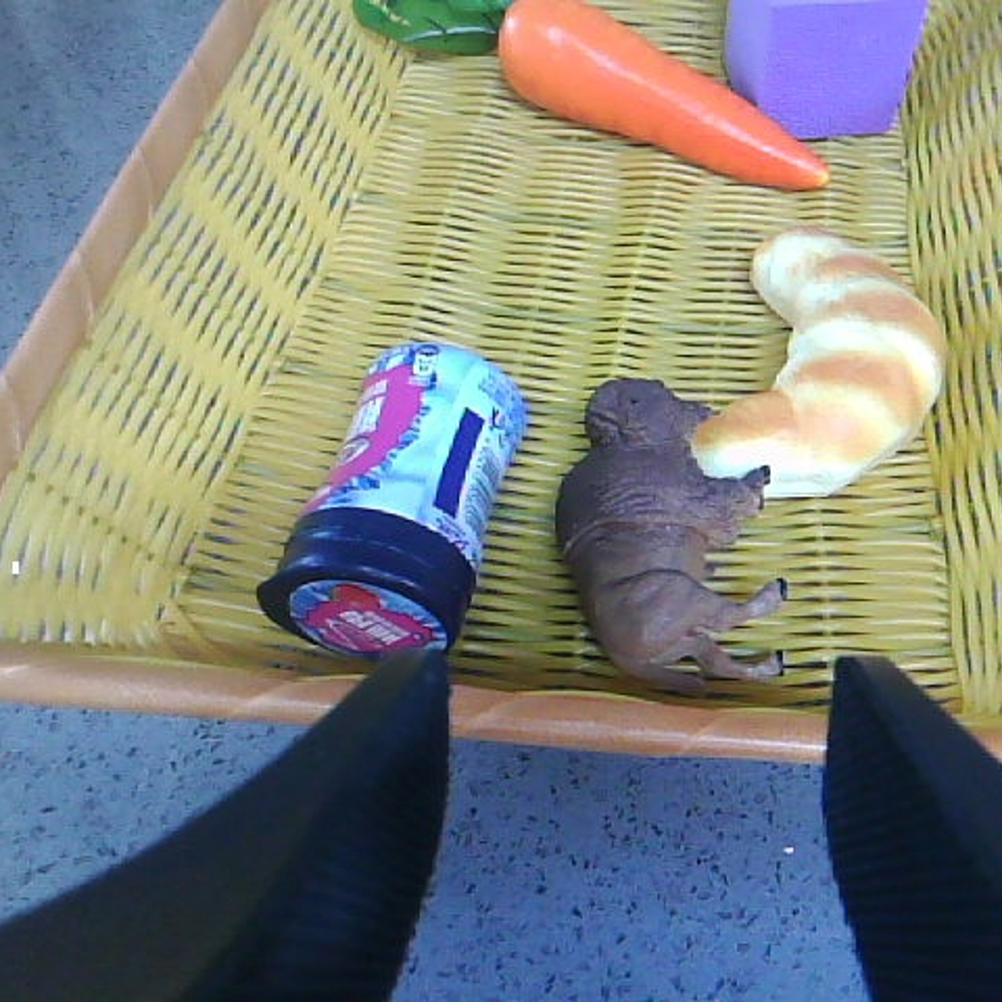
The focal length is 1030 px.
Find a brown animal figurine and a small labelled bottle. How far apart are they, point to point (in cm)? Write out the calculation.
Brown animal figurine: pixel (639, 516), depth ≈ 28.2 cm
Small labelled bottle: pixel (376, 575), depth ≈ 24.2 cm
Gap across the image ≈ 6.3 cm
Depth gap = 28.2 − 24.2 = 4.0 cm
Straight-line distance = √(gap across the image² + depth gap²) = √(6.3² + 4.0²) = 7.5 cm
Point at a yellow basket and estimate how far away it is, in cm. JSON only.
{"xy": [335, 197], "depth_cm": 37.6}
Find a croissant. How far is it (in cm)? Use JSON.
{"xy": [859, 385], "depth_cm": 30.4}
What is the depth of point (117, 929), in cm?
6.2
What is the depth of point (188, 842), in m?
0.074
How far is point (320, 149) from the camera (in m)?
0.370
